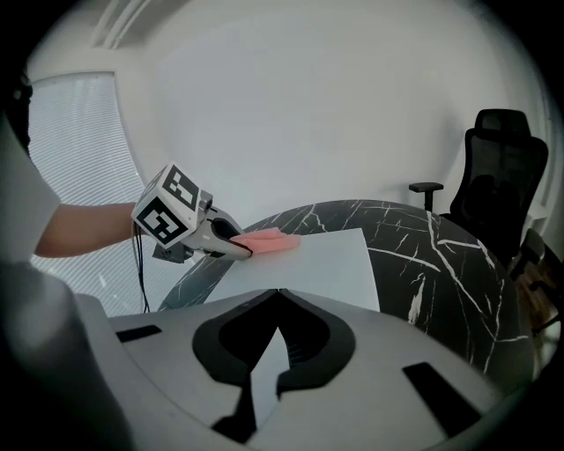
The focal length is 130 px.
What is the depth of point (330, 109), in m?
0.517
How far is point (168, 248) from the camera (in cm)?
14.9
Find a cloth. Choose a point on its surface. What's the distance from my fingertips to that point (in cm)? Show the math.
Where the fingertips would meet: pixel (274, 285), depth ≈ 10.7 cm
Cloth: pixel (270, 240), depth ≈ 23.7 cm
Forward = object depth - fingertip depth = 23.7 - 10.7 = 13.0 cm
Right of the fingertips ≈ -1.5 cm
Down from the fingertips ≈ -2.1 cm
Distance = sqrt(forward^2 + right^2 + down^2) = sqrt(13.0^2 + (-1.5)^2 + (-2.1)^2) = 13.3 cm
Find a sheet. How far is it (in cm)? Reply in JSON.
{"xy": [309, 264], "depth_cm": 18.7}
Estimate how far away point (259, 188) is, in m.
0.807
